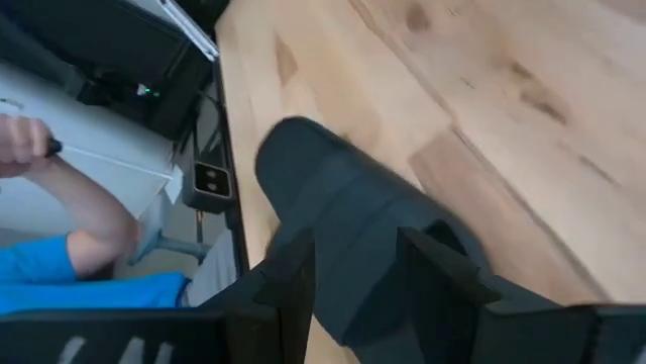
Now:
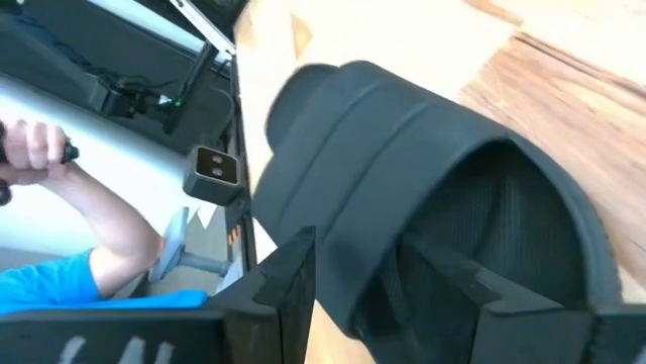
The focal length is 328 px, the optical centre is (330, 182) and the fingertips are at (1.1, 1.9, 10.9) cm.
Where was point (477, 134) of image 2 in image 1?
[426, 220]
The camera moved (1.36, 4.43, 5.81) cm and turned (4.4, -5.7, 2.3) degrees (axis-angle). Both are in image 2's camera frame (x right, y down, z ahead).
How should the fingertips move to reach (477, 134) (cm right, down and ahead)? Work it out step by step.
Match in image 1: (426, 220)
Lens distortion: small
Corrected for the turn = (426, 220) rotated by (-4.4, 5.7, -2.3) degrees = (466, 243)
Disparity in y = 243 - 134 = 109 px
Pixels from centre = 243 - 182 = 61 px
Depth = (focal length * move down - pixels from centre * move ahead) / disparity = (328 * 4.43 - 61 * 5.81) / 109 = (1453.04 - 354.41) / 109 = 1098.63 / 109 = 10.1 cm
Right of the camera = (x - centre x) * depth / focal length = (477 - 330) * 10.1 / 328 = 4.5 cm
Down from the camera = (y - centre y) * depth / focal length = (134 - 182) * 10.1 / 328 = -1.5 cm
Offset = (right, down, depth) - fingertips = (4.5, -1.5, 10.1) - (1.1, 1.9, 10.9) = (3.4, -3.4, -0.8) cm
Between the fingers? no
